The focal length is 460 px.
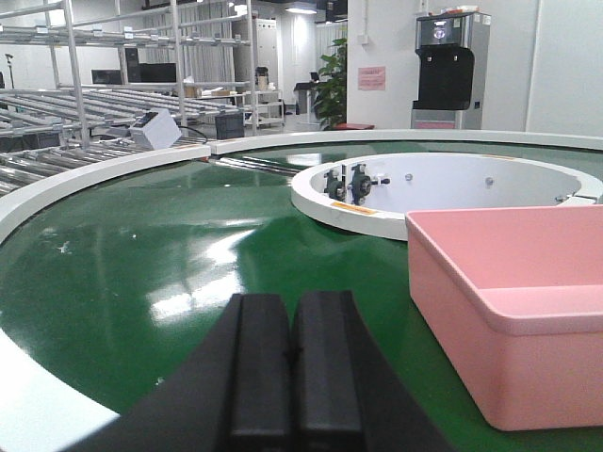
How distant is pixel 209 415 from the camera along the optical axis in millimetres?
74

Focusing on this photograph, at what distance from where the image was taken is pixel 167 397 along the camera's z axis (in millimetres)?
79

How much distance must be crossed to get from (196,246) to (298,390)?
0.628 metres

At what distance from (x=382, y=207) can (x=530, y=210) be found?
0.666 m

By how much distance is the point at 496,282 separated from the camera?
543 millimetres

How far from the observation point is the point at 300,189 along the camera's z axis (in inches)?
33.99

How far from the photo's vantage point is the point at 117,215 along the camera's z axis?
85.3 centimetres

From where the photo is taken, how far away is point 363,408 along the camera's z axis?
79 mm

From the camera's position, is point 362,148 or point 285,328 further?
point 362,148

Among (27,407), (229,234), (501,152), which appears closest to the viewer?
(27,407)

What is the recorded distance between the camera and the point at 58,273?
23.83 inches

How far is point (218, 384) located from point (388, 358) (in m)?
0.364

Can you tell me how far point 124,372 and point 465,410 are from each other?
0.283 metres

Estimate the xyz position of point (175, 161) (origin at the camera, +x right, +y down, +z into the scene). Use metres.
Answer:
(-0.332, -0.123, 1.331)

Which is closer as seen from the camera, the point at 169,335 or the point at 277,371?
the point at 277,371

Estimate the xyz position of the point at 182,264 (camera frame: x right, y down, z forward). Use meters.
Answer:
(-0.148, 0.081, 0.630)

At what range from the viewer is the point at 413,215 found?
52.2 cm

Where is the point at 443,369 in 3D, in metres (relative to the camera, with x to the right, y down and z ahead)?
(0.132, 0.144, 0.407)

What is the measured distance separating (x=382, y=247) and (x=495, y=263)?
6.83 inches

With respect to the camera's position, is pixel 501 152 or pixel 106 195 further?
pixel 501 152

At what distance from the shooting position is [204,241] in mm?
713

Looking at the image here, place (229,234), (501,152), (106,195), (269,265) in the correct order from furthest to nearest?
(501,152), (106,195), (229,234), (269,265)
